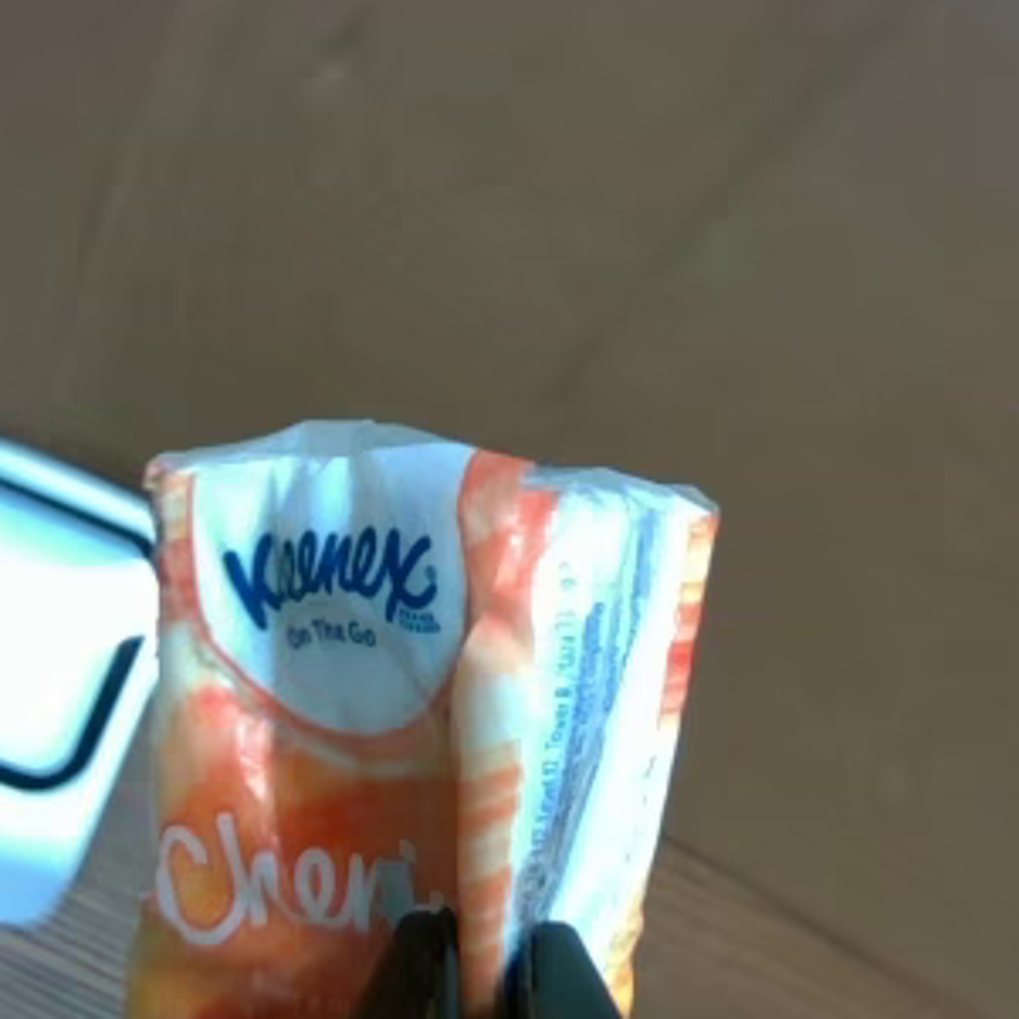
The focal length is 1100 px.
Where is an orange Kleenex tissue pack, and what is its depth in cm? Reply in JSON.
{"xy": [431, 594], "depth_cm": 9.6}
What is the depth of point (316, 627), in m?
0.10
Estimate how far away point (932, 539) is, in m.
0.32
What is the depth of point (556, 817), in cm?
9.6
